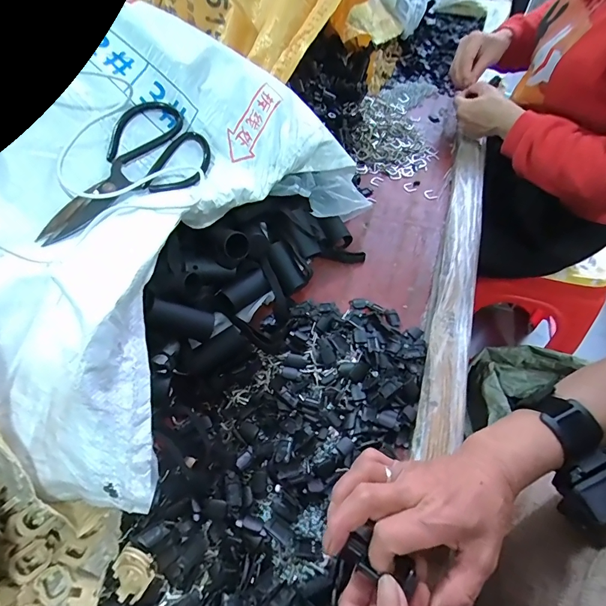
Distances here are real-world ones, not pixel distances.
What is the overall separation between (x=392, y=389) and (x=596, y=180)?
40.1cm

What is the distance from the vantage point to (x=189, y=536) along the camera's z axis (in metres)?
0.305

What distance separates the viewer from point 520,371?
0.860 metres

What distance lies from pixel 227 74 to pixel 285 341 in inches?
12.57

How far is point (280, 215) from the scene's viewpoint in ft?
1.526

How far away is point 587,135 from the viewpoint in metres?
0.508

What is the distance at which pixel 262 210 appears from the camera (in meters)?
0.457

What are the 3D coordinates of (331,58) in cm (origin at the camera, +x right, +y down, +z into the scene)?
(5.0, -43.0, 67.5)

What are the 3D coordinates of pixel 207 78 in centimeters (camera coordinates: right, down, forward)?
(-11.2, -26.2, 44.8)

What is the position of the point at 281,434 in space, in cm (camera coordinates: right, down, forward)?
(-2.0, 11.8, 34.5)

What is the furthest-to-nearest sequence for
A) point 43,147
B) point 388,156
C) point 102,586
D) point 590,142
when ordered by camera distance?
point 388,156
point 590,142
point 43,147
point 102,586

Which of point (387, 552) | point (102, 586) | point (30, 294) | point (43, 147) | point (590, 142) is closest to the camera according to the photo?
point (387, 552)

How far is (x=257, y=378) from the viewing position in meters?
0.389

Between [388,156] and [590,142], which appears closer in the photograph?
[590,142]

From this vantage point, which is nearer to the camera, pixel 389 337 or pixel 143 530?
pixel 143 530

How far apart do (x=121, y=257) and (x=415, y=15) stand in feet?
2.846

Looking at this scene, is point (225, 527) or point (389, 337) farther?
point (389, 337)

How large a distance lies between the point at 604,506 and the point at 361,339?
23.5 cm

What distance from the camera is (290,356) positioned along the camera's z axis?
15.67 inches

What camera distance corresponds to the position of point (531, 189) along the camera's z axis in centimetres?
59.9

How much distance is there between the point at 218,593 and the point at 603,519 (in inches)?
10.87

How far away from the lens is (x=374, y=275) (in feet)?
1.653

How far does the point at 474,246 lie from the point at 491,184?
0.718ft
